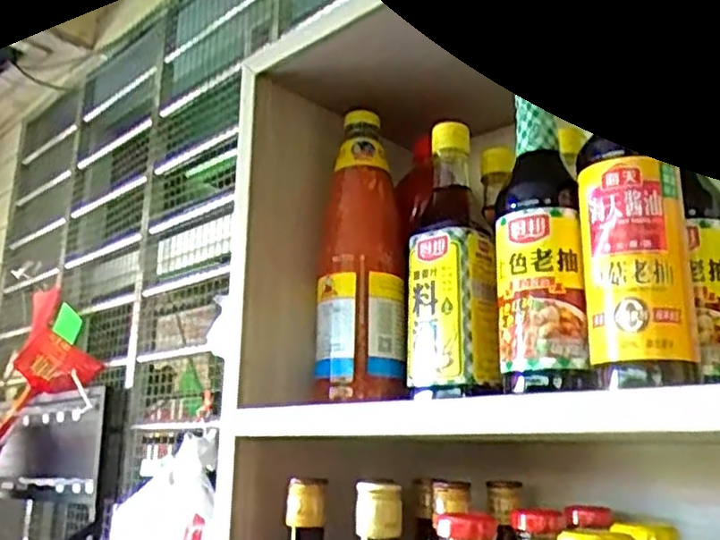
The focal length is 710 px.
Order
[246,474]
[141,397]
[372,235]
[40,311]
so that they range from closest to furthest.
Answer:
[246,474], [372,235], [141,397], [40,311]

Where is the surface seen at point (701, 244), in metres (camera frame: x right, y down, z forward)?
(0.246, -0.018, 0.512)

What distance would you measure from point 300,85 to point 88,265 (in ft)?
6.62

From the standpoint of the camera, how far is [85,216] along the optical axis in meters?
2.73

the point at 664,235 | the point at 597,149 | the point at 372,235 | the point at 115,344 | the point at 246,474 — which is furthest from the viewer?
the point at 115,344

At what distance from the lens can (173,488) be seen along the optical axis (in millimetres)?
1009

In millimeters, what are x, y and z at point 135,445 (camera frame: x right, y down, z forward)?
(-404, 316, 1280)

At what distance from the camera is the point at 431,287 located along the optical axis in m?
0.57

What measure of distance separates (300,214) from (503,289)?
0.23m

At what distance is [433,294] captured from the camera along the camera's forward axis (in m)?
0.57

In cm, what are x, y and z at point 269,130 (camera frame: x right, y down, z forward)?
(-8.6, -13.2, 67.8)

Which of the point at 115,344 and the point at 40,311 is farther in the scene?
the point at 40,311

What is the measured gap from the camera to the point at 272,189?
0.65 metres

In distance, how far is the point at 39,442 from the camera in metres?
1.69

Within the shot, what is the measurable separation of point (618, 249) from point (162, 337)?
1.18m

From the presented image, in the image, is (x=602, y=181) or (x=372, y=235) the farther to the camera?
(x=372, y=235)

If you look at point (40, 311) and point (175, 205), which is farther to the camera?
point (40, 311)

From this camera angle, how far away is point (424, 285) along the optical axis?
0.58 m

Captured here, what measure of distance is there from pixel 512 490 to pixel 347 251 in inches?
9.65

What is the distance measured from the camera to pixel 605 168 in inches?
18.69

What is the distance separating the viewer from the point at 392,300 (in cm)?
60.0

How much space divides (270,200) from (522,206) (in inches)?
9.23

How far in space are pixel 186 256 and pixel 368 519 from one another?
6.167 feet
